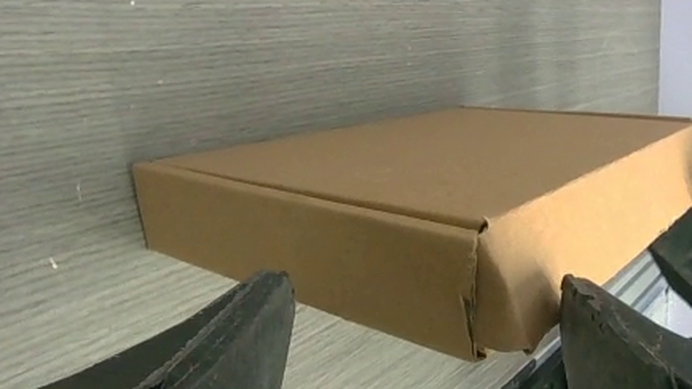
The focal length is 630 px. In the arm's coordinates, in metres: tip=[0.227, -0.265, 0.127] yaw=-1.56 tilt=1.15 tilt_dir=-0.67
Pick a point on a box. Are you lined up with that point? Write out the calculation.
Box: at (434, 230)
Where the gripper would land if it went straight down: (424, 287)
Offset right in the image ≈ -0.008 m
Offset up in the image ≈ 0.014 m
Image right, in the arm's axes = (cos(yaw), sin(yaw)) = (cos(-1.56), sin(-1.56)) = (0.011, -1.000)
Image up, in the arm's axes = (-sin(yaw), cos(yaw)) = (1.000, 0.011)
Move = offset right · image right + offset up · image up = -0.008 · (0.011, -1.000) + 0.014 · (1.000, 0.011) = (0.014, 0.008) m
New position = tip + move = (0.227, -0.265) + (0.014, 0.008) = (0.241, -0.257) m
Length of the move = √(0.014² + 0.008²) = 0.016 m
Lined up (within 0.02 m)? 0.016 < 0.02, so yes
